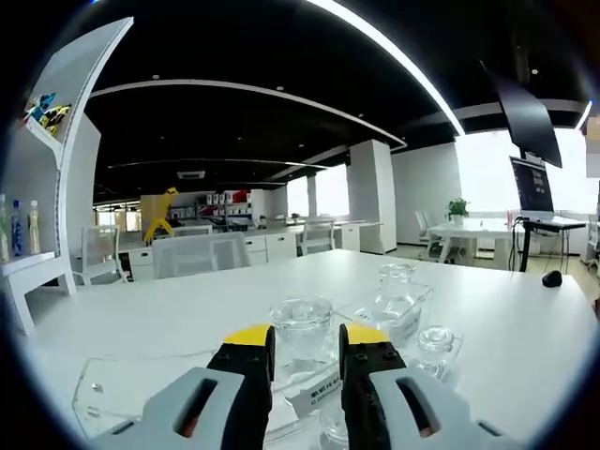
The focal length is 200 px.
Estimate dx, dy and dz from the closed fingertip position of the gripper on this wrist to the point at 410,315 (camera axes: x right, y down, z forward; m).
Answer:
(0.102, 0.033, 0.033)

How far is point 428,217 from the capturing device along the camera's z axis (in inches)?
101.30

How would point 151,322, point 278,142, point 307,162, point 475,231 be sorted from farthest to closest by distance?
point 307,162, point 278,142, point 475,231, point 151,322

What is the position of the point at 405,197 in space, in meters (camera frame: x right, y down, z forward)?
(2.633, -0.823, 4.732)

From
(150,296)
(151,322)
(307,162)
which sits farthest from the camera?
(307,162)

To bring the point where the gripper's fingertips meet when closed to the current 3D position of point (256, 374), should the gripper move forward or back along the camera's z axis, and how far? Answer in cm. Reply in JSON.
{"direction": "back", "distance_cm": 6.7}

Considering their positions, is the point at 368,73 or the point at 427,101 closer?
the point at 368,73

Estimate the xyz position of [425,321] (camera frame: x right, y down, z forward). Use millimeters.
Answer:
(229, 178, 299)

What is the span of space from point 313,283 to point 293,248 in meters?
1.88

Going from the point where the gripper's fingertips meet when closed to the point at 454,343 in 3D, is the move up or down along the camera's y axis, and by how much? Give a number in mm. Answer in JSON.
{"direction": "down", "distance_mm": 134}

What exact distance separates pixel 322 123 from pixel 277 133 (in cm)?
96.9

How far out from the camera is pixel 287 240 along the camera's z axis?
2.42 m

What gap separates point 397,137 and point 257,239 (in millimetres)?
3947

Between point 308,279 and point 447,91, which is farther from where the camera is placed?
point 447,91

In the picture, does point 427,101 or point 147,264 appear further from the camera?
point 427,101

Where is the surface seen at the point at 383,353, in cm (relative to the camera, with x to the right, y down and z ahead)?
(3.2, 5.2, 6.5)

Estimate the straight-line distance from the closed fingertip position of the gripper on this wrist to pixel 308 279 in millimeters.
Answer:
517

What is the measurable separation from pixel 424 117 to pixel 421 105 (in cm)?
48.7

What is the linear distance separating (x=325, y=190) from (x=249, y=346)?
18.425ft

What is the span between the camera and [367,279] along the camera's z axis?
1.907 ft

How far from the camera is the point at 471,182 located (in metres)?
3.22

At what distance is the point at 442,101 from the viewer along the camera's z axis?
1.96 metres

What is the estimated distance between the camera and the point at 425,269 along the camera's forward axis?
1.943ft

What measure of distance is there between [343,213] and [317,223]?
261.0 cm

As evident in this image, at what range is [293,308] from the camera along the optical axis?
0.10 m

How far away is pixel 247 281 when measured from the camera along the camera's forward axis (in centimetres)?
63.3

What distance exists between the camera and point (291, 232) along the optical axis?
8.081 ft
